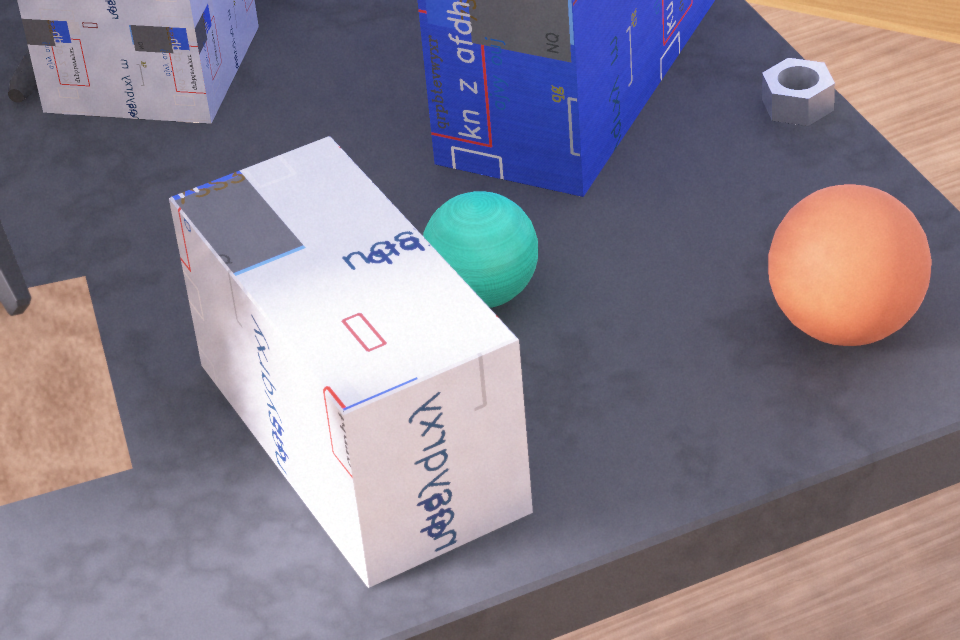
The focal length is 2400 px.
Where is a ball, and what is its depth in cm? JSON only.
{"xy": [486, 244], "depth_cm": 85.6}
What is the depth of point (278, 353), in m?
0.771
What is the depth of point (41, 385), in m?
0.643
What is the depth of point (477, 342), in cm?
75.1
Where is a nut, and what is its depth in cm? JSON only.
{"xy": [798, 91], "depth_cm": 95.1}
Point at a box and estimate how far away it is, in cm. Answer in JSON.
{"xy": [356, 358], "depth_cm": 74.9}
